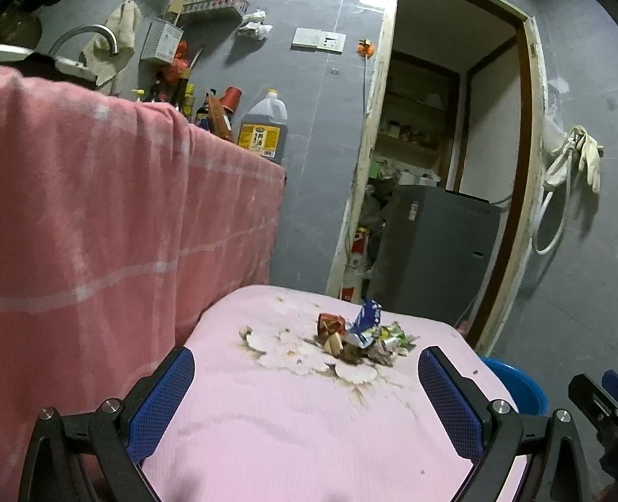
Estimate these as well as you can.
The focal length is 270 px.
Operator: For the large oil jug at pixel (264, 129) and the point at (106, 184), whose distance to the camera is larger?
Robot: The large oil jug at pixel (264, 129).
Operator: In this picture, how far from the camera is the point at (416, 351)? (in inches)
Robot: 14.6 inches.
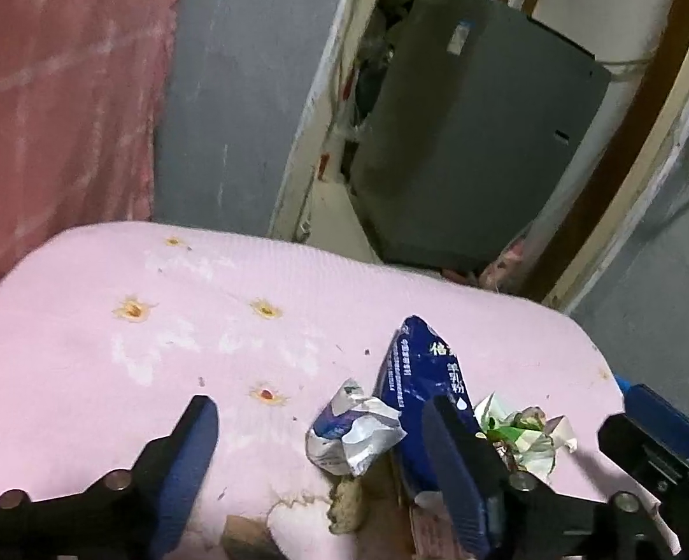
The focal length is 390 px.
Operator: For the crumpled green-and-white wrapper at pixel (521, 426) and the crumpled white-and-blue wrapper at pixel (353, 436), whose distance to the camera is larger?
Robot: The crumpled green-and-white wrapper.
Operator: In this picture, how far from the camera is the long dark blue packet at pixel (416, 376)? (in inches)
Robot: 7.2 inches.
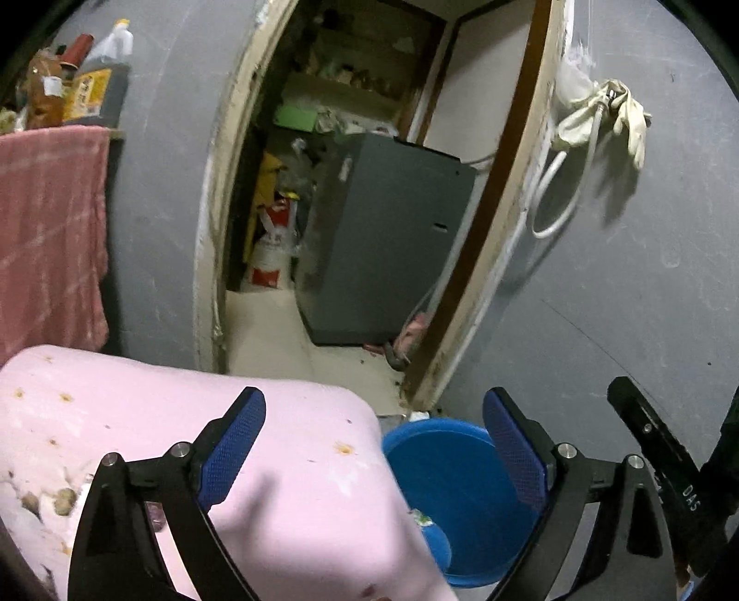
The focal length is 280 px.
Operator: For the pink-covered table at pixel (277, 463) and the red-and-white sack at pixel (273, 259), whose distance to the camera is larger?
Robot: The red-and-white sack.
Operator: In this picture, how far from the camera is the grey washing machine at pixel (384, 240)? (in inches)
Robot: 39.6 inches.
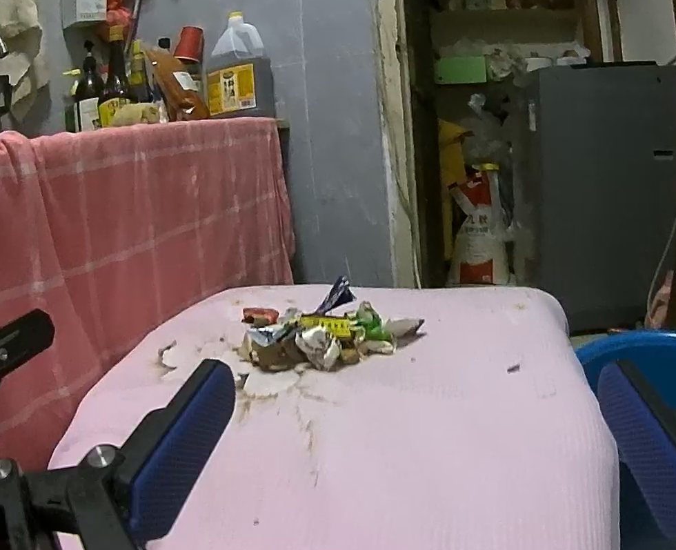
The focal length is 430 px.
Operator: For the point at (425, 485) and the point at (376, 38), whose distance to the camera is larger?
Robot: The point at (376, 38).
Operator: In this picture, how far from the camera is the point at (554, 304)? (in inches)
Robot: 17.5 inches.
